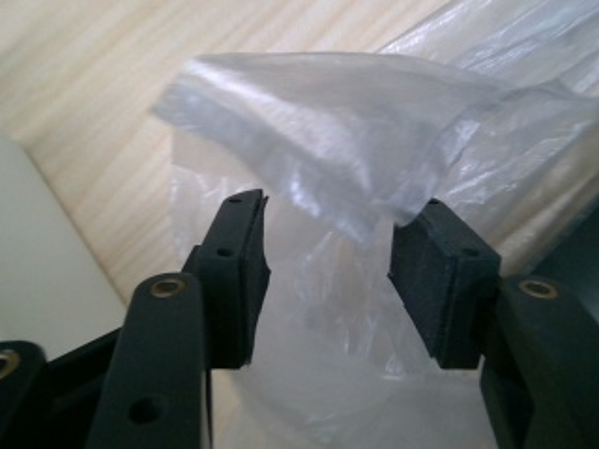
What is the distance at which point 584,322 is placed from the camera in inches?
2.51

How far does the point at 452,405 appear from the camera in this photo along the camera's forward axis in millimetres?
138

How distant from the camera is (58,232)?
0.166 meters

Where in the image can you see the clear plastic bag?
[345, 159]

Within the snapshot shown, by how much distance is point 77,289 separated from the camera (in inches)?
5.77

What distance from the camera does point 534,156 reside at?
0.147 m

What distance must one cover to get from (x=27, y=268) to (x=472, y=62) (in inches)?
7.01

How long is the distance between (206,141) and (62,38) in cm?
10.6

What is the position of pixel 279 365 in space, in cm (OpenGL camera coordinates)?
(-0.7, -5.4, -15.4)

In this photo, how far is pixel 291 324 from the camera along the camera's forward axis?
15.7cm

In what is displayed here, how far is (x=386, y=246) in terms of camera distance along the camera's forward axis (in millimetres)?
153

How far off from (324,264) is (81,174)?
0.123m

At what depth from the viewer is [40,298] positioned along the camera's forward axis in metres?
0.121

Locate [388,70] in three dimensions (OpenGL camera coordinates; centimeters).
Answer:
(3.7, 6.5, -16.9)

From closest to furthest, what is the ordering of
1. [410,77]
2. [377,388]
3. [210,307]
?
1. [210,307]
2. [377,388]
3. [410,77]

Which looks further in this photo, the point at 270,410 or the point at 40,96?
the point at 40,96

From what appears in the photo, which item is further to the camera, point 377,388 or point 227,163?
point 227,163

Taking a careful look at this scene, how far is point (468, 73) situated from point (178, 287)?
5.69 inches
